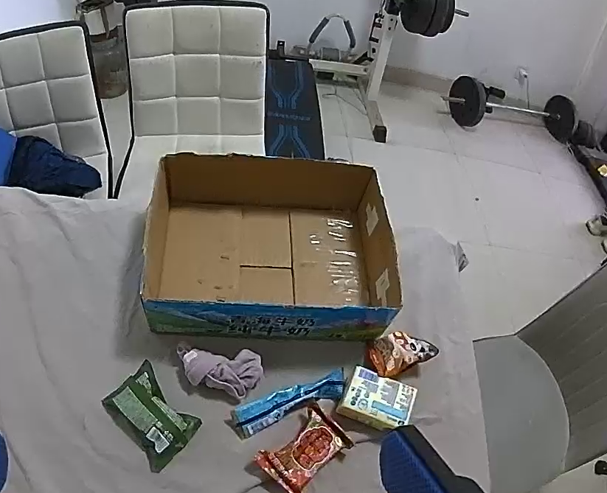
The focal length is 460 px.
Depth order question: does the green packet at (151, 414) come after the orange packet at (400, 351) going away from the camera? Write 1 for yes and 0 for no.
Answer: 0
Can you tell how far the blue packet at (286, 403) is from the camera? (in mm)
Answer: 493 mm
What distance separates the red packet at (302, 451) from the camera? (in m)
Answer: 0.464 m
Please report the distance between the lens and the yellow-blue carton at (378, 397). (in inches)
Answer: 19.9 in
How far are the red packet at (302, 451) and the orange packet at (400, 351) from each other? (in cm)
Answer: 17.1 cm
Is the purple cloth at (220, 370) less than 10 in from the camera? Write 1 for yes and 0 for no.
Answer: 0
